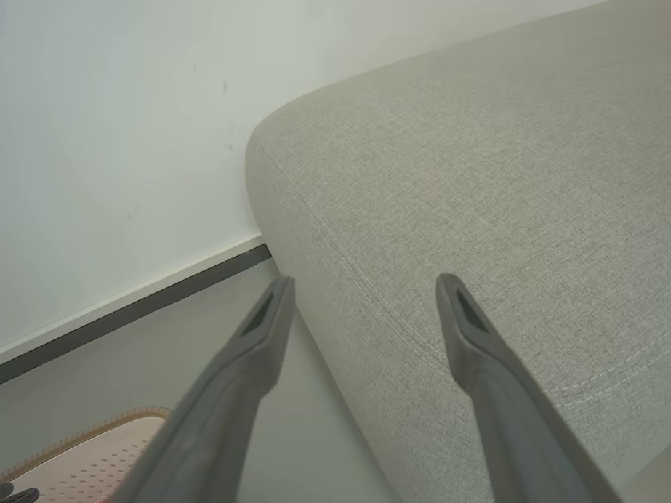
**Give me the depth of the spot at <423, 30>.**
Around 68 cm.

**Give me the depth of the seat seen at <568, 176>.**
Around 25 cm.

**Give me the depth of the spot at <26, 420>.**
Around 63 cm.

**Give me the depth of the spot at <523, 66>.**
Around 37 cm.

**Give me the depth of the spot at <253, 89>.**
Around 63 cm.

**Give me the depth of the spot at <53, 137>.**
Around 56 cm.

